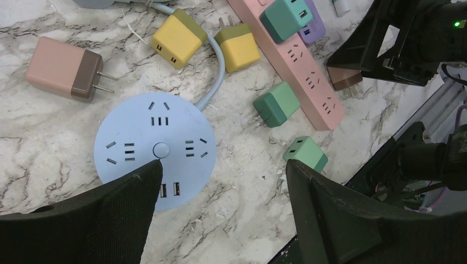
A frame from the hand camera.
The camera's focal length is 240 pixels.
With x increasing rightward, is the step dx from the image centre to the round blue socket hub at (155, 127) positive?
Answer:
no
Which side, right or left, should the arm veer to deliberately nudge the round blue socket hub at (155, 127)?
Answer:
left
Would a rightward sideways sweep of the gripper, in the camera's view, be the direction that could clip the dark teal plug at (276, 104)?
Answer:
yes
